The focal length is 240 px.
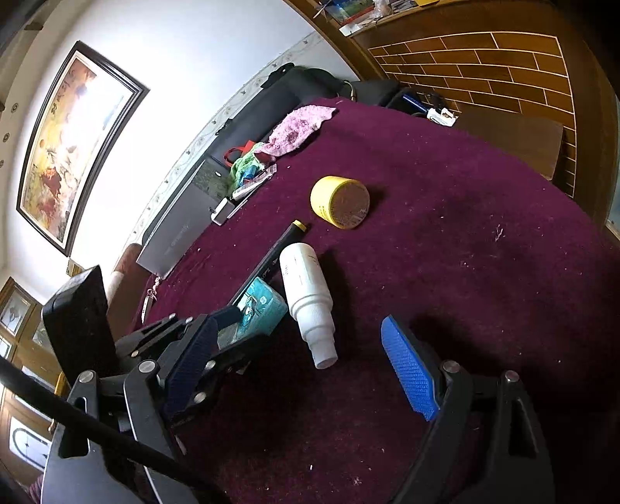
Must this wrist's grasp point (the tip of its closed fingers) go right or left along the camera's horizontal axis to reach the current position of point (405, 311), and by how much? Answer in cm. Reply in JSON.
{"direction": "right", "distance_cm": 5.9}

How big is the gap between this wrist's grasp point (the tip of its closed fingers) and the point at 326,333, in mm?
18

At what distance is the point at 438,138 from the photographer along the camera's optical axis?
6.40 inches

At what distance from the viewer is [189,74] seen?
3.730 ft

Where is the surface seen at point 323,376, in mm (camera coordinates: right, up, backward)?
(16, -76, -135)

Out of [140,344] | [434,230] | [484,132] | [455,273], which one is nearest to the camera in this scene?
[455,273]

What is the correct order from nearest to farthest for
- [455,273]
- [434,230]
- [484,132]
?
[455,273], [434,230], [484,132]

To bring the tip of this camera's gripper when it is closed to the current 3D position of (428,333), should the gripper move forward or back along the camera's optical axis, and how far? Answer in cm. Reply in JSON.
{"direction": "back", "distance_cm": 2.4}

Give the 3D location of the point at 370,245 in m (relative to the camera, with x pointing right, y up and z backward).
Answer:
(0.052, 0.006, -0.167)

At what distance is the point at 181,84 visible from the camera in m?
1.17

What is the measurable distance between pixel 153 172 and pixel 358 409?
1917mm

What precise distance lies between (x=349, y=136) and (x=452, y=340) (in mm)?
268

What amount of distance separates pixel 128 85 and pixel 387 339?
195.9 centimetres

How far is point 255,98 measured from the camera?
1278mm

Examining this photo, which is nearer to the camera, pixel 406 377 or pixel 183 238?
pixel 406 377

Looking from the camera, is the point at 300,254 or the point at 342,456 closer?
the point at 342,456

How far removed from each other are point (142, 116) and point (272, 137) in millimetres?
1538

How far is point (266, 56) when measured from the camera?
3.860 feet

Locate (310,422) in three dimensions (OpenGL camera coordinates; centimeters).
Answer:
(0.8, -10.2, -11.9)

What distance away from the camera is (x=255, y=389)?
0.539ft

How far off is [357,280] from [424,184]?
88mm

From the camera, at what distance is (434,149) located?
0.16 metres

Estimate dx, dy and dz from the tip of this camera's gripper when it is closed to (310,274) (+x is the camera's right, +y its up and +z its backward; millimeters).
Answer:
(8, 23, -30)

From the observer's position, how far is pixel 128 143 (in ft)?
4.26

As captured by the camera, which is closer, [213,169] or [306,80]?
[213,169]

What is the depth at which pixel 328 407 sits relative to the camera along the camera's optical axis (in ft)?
0.39

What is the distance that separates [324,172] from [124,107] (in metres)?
1.79
